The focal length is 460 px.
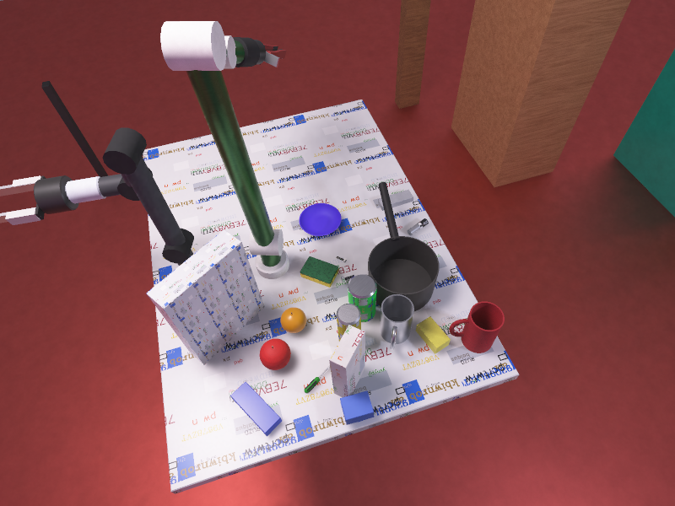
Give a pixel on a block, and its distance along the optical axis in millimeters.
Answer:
(398, 199), 1327 millimeters

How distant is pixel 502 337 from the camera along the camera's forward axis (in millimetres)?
1986

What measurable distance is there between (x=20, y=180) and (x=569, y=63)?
6.700 ft

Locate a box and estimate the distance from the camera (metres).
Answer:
(348,361), 0.866 metres

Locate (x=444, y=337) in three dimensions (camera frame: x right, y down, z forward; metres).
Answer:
(0.244, 0.194, 1.052)

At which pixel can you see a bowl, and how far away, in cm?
[320,219], 131.5 cm

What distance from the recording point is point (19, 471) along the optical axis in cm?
175.7

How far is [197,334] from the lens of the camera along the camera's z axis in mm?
985

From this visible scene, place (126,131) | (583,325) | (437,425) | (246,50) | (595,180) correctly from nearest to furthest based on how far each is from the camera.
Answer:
(126,131) < (246,50) < (437,425) < (583,325) < (595,180)

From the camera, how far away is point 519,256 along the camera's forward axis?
222.9 centimetres

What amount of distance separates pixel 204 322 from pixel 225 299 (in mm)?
65

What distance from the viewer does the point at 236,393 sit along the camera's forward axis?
3.300 feet

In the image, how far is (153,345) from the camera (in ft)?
6.698

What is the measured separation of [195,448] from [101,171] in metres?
2.096

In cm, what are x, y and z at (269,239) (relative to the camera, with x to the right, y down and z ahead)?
(-16.2, -3.3, 109.6)

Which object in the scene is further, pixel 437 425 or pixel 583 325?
pixel 583 325

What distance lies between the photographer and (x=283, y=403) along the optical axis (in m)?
1.013

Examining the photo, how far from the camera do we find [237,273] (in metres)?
0.987

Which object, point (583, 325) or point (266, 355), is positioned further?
point (583, 325)

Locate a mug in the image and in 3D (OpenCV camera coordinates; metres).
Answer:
[484, 320], at (0.342, 0.156, 1.068)

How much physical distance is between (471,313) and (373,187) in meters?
0.540
